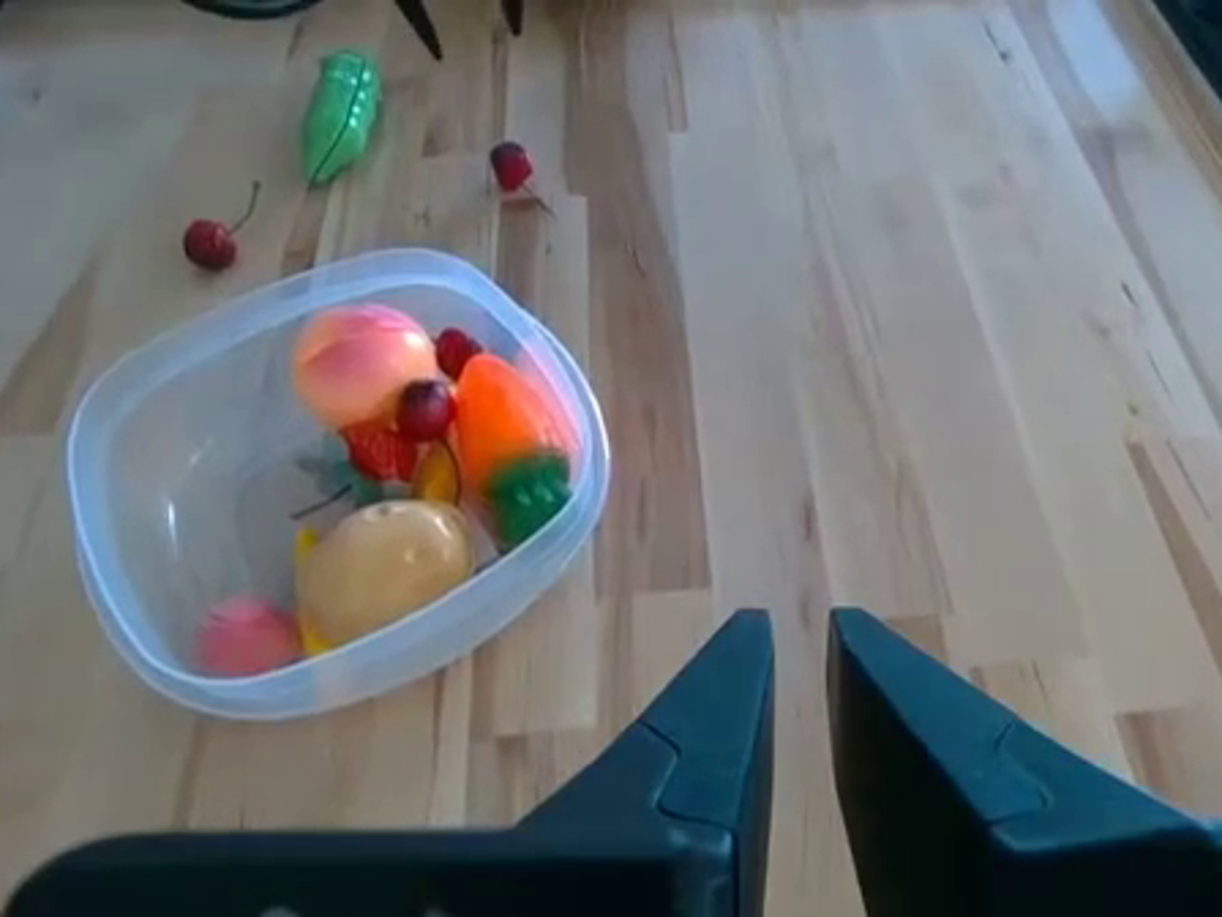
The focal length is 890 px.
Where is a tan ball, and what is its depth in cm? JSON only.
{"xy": [391, 560], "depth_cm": 28.6}
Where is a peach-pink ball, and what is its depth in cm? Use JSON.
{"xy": [366, 353], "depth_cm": 33.4}
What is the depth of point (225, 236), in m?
0.421
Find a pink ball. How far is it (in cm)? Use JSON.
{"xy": [252, 645], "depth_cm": 28.7}
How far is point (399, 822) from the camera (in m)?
0.283
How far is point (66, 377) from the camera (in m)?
0.385
